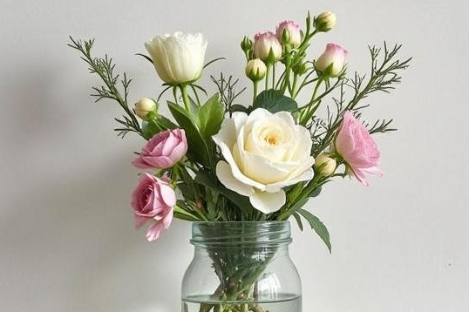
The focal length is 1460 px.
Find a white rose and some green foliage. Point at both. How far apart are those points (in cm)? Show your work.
White rose: pixel (262, 156), depth ≈ 110.2 cm
Green foliage: pixel (361, 94), depth ≈ 118.8 cm
Gap in the image plane ≈ 9.2 cm
Depth gap = 118.8 - 110.2 = 8.6 cm
Straight-line distance = √(gap in the image plane² + depth gap²) = √(9.2² + 8.6²) = 12.6 cm
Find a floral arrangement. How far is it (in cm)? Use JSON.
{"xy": [245, 153], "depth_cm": 110.5}
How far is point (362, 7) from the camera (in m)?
1.237
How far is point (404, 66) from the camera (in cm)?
122.9
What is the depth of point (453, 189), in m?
1.243
